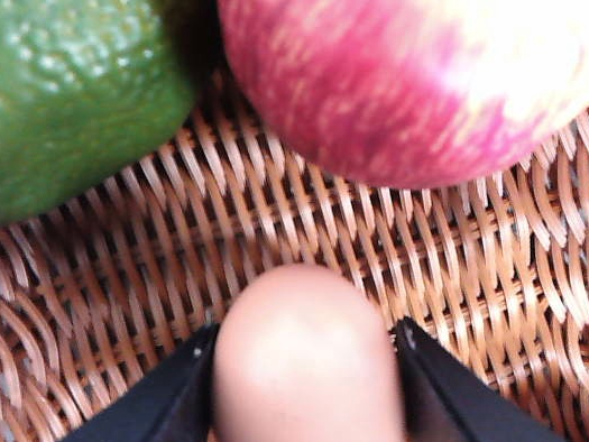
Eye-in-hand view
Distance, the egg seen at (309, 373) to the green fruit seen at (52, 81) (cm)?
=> 6.8 centimeters.
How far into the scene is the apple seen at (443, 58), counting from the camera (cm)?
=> 6.1 centimeters.
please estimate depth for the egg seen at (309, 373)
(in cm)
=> 9.9 centimeters.
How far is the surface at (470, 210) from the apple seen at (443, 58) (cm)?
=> 8.1 centimeters.
